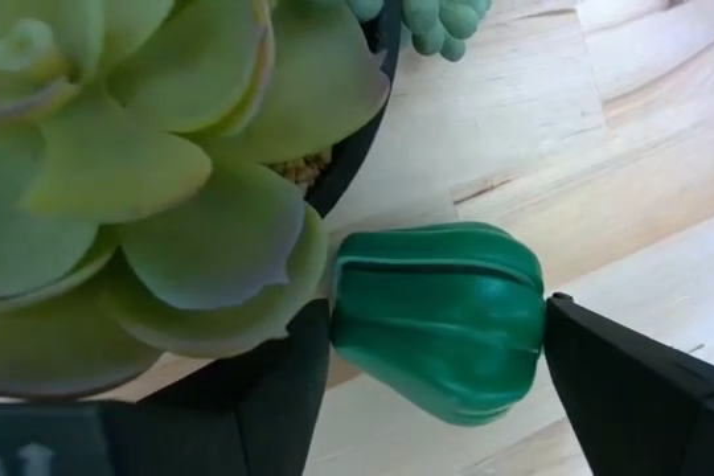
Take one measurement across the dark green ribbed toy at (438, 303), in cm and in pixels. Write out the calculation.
Physical size ≈ 4.8 cm
Edges: (438, 225), (438, 418)
Apparent size = 418 − 225 = 193 px
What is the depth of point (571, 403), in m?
0.090
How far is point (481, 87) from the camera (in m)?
0.133
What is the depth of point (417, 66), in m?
0.128
